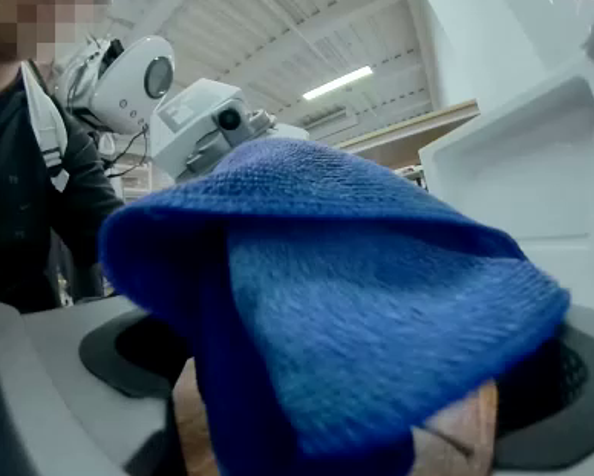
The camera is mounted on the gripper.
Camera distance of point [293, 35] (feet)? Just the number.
7.5
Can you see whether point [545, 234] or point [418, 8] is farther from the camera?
point [418, 8]
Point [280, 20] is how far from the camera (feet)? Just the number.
6.9
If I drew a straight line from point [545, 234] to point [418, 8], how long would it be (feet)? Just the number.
9.9
